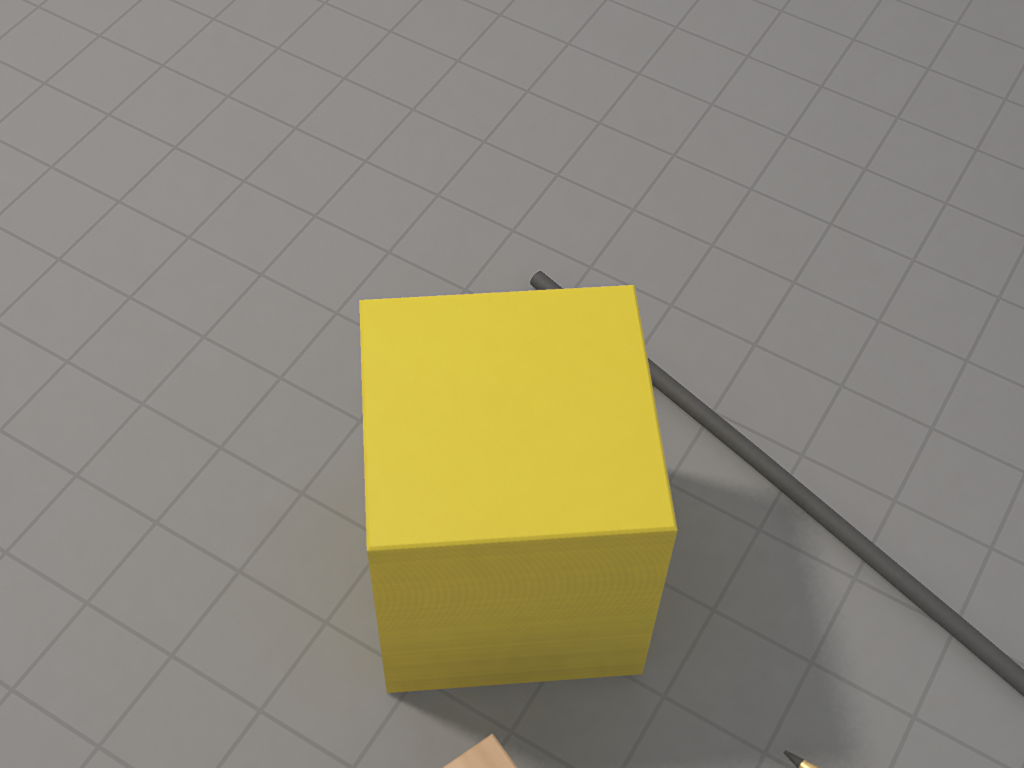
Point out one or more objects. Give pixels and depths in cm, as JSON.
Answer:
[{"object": "block", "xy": [512, 486], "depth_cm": 25.5}]

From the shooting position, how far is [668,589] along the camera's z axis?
1.041 ft

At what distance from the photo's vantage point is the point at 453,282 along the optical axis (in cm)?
36.7

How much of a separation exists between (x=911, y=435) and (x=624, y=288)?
102 millimetres

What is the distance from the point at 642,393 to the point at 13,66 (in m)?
0.24

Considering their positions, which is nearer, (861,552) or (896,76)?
(861,552)

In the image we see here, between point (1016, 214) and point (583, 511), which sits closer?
point (583, 511)

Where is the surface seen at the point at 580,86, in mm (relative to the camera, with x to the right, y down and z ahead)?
(20, -88, 410)

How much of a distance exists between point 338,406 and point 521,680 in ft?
0.28

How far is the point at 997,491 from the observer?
334 mm

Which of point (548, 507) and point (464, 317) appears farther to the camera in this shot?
point (464, 317)

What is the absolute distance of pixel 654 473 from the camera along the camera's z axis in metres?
0.26

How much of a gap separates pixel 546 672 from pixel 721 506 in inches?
2.43

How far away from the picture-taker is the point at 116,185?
0.38 m

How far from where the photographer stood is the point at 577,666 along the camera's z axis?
298mm

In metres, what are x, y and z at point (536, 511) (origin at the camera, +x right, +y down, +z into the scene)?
(0.004, 0.023, 0.252)

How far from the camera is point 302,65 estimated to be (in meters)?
0.41

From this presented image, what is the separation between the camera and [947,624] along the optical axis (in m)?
0.31
